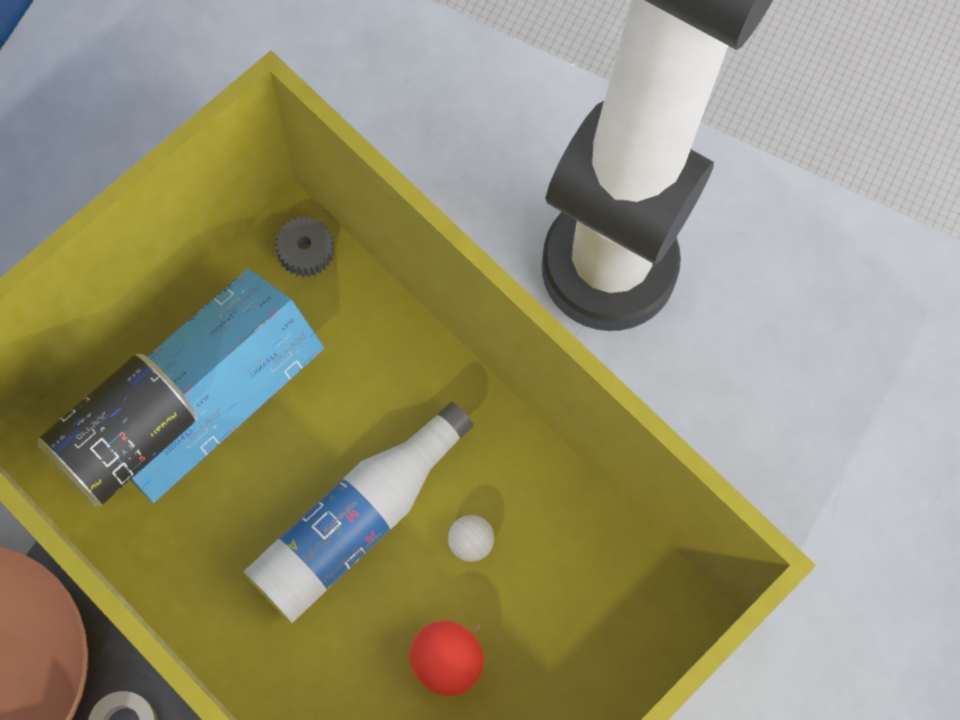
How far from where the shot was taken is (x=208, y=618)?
56.92 inches

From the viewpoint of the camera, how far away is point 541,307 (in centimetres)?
130.8

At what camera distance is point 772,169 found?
1.589 m

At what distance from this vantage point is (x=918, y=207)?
254.7cm

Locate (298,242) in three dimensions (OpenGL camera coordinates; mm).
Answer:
(-167, 108, -1542)

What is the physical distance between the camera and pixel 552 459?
1.494m

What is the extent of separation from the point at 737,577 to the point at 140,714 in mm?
511

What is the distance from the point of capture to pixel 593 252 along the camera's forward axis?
1.443 meters

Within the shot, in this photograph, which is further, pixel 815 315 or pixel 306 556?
pixel 815 315

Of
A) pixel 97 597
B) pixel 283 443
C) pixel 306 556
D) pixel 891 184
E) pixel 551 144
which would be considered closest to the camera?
pixel 97 597

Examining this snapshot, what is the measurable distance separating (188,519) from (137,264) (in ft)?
0.746

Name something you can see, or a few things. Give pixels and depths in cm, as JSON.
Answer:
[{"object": "gear", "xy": [300, 237], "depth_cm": 153.7}, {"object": "can", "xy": [118, 429], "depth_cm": 132.4}]

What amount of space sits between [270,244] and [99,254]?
21.4cm

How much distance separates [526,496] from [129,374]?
368 millimetres

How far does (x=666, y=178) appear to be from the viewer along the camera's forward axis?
1301 millimetres

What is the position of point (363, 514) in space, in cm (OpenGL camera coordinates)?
(-9.8, -13.1, -141.7)

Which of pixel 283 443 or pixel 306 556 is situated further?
pixel 283 443

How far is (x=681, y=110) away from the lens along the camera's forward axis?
1.207 metres
